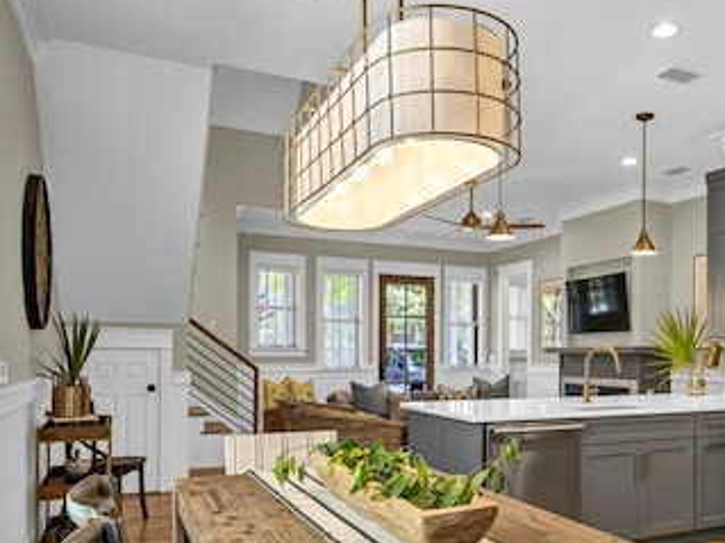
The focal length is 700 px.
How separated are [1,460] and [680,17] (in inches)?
150

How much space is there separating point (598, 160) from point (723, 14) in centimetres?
283

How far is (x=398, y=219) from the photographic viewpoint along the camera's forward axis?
2.22 metres

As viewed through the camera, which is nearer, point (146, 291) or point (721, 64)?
point (721, 64)

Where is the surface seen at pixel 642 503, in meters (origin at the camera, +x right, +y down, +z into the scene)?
(1.62, 1.34, 3.72)

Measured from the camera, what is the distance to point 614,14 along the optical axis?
3.55m

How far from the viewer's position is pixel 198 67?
4667 mm

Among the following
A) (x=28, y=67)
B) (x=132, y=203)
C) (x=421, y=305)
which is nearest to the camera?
(x=28, y=67)

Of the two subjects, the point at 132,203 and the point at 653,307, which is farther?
the point at 653,307

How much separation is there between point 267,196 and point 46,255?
3239 millimetres

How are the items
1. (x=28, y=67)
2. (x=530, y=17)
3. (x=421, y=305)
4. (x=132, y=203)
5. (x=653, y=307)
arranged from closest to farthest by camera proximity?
(x=530, y=17)
(x=28, y=67)
(x=132, y=203)
(x=653, y=307)
(x=421, y=305)

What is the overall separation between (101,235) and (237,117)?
2350 mm

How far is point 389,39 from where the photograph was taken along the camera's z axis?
1611 millimetres

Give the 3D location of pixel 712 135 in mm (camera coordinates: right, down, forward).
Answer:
(2766, -1085, 5238)

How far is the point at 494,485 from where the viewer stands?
166cm

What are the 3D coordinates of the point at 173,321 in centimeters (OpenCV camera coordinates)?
(-145, 43, 594)

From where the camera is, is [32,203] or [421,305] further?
[421,305]

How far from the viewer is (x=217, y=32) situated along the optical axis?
13.5ft

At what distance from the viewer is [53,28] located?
427 centimetres

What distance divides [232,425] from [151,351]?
140 centimetres

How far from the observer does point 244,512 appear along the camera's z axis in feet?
6.57

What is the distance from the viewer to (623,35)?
3757 millimetres

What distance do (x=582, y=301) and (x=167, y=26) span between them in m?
5.46
